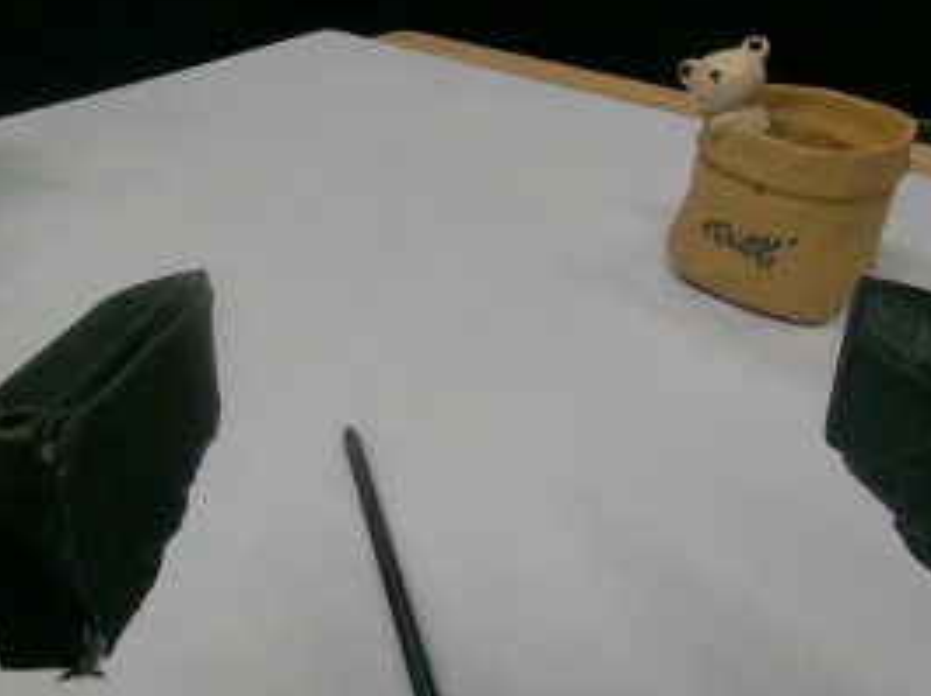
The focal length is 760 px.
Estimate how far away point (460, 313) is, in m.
0.332
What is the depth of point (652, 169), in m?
0.445
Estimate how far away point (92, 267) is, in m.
0.381
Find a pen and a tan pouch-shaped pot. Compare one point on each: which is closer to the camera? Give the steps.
Pen: pixel (414, 655), depth ≈ 19.7 cm
Tan pouch-shaped pot: pixel (778, 222), depth ≈ 28.9 cm
Comparison: 19.7 < 28.9
Answer: pen
